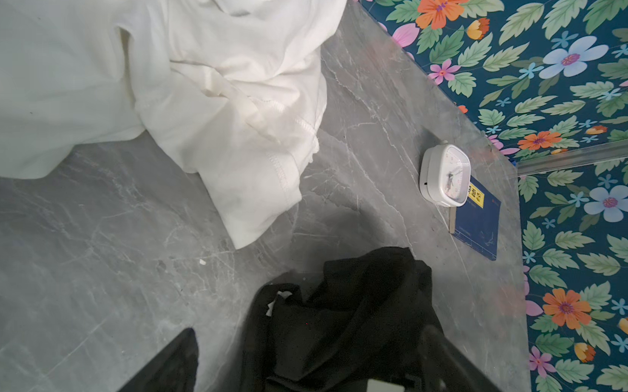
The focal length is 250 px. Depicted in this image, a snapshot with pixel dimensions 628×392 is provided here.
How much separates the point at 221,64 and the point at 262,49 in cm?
3.6

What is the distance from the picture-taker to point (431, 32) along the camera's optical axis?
1.493ft

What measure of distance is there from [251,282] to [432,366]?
18.7cm

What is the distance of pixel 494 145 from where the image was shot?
662 mm

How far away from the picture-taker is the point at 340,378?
0.209 meters

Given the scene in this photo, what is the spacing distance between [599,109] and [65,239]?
0.910 m

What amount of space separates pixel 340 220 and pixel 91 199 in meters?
0.240

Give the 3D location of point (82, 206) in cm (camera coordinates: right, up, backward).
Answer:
(-16.4, -0.7, -17.9)

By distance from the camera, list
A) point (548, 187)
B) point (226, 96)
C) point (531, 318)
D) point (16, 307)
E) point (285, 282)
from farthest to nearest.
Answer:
point (548, 187)
point (531, 318)
point (285, 282)
point (226, 96)
point (16, 307)

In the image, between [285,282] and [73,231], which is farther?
[285,282]

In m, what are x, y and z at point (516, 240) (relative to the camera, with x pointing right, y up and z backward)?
(0.544, -0.112, -0.679)

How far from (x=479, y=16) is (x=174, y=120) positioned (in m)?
0.496

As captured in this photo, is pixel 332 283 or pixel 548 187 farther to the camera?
pixel 548 187

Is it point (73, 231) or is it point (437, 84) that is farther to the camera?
point (437, 84)

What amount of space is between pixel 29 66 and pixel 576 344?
1.007 metres

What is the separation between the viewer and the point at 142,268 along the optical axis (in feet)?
0.635

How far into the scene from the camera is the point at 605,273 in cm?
60.9

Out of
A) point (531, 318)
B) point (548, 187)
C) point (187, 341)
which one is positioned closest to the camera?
point (187, 341)

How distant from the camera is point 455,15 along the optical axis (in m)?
0.424

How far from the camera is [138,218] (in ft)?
0.645

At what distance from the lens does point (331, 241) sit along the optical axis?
308 millimetres

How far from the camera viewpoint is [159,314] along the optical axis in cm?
19.6

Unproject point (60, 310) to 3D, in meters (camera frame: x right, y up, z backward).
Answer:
(-0.167, -0.071, -0.165)
